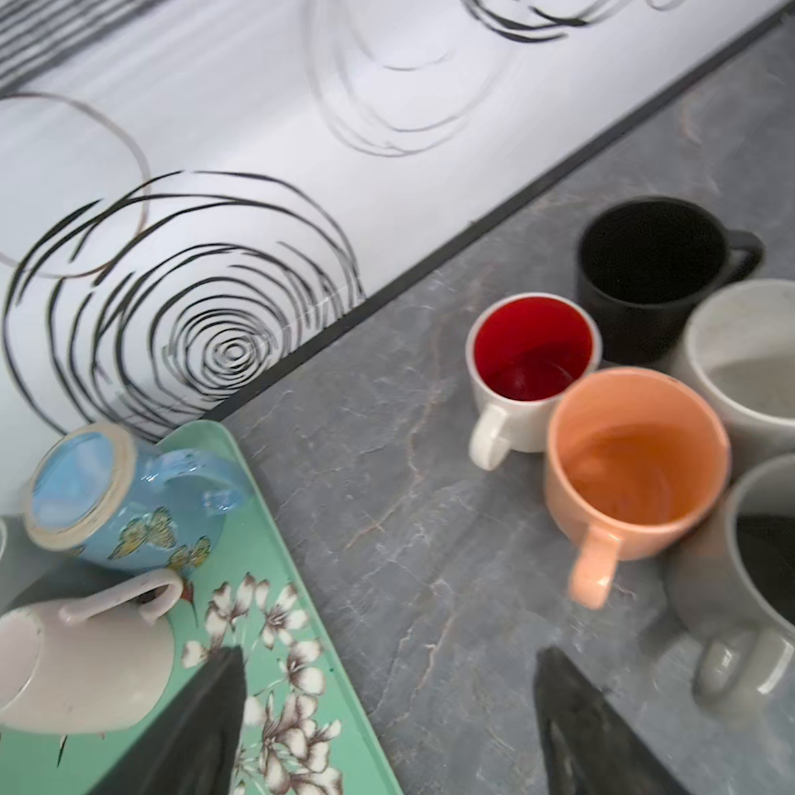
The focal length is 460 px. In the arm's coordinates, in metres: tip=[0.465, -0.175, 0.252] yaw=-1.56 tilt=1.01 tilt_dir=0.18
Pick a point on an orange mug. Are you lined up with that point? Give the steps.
Orange mug: pixel (633, 469)
Where the gripper would land if lowered vertically: (481, 684)
Error right in the image ≈ 0.119 m
Error up in the image ≈ 0.122 m
Image right, in the arm's axes = (cos(yaw), sin(yaw)) = (cos(-1.56), sin(-1.56)) = (0.011, -1.000)
Image up, in the arm's axes = (-sin(yaw), cos(yaw)) = (1.000, 0.011)
Move = error right * image right + error up * image up = 0.119 * (0.011, -1.000) + 0.122 * (1.000, 0.011) = (0.123, -0.118) m
New position = tip + move = (0.465, -0.175) + (0.123, -0.118) = (0.588, -0.293) m
Length of the move = sqrt(0.123^2 + (-0.118)^2) = 0.170 m
Lined up (within 0.02 m)? 0.170 >= 0.02, so no
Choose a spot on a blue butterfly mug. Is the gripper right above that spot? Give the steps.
Blue butterfly mug: pixel (133, 505)
Where the gripper would land if lowered vertically: (481, 684)
Error right in the image ≈ -0.210 m
Error up in the image ≈ 0.097 m
Image right, in the arm's axes = (cos(yaw), sin(yaw)) = (cos(-1.56), sin(-1.56)) = (0.011, -1.000)
Image up, in the arm's axes = (-sin(yaw), cos(yaw)) = (1.000, 0.011)
Move = error right * image right + error up * image up = -0.210 * (0.011, -1.000) + 0.097 * (1.000, 0.011) = (0.095, 0.211) m
New position = tip + move = (0.465, -0.175) + (0.095, 0.211) = (0.560, 0.036) m
Length of the move = sqrt(0.095^2 + 0.211^2) = 0.231 m
Lined up (within 0.02 m)? 0.231 >= 0.02, so no
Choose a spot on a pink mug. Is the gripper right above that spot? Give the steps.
Pink mug: pixel (76, 669)
Where the gripper would land if lowered vertically: (481, 684)
Error right in the image ≈ -0.241 m
Error up in the image ≈ 0.009 m
Image right, in the arm's axes = (cos(yaw), sin(yaw)) = (cos(-1.56), sin(-1.56)) = (0.011, -1.000)
Image up, in the arm's axes = (-sin(yaw), cos(yaw)) = (1.000, 0.011)
Move = error right * image right + error up * image up = -0.241 * (0.011, -1.000) + 0.009 * (1.000, 0.011) = (0.006, 0.241) m
New position = tip + move = (0.465, -0.175) + (0.006, 0.241) = (0.471, 0.066) m
Length of the move = sqrt(0.006^2 + 0.241^2) = 0.241 m
Lined up (within 0.02 m)? 0.241 >= 0.02, so no
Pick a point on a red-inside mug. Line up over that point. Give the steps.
Red-inside mug: pixel (534, 362)
Where the gripper would land if lowered vertically: (481, 684)
Error right in the image ≈ 0.065 m
Error up in the image ≈ 0.204 m
Image right, in the arm's axes = (cos(yaw), sin(yaw)) = (cos(-1.56), sin(-1.56)) = (0.011, -1.000)
Image up, in the arm's axes = (-sin(yaw), cos(yaw)) = (1.000, 0.011)
Move = error right * image right + error up * image up = 0.065 * (0.011, -1.000) + 0.204 * (1.000, 0.011) = (0.205, -0.063) m
New position = tip + move = (0.465, -0.175) + (0.205, -0.063) = (0.670, -0.238) m
Length of the move = sqrt(0.205^2 + (-0.063)^2) = 0.214 m
Lined up to begin with (within 0.02 m)? 0.214 >= 0.02, so no
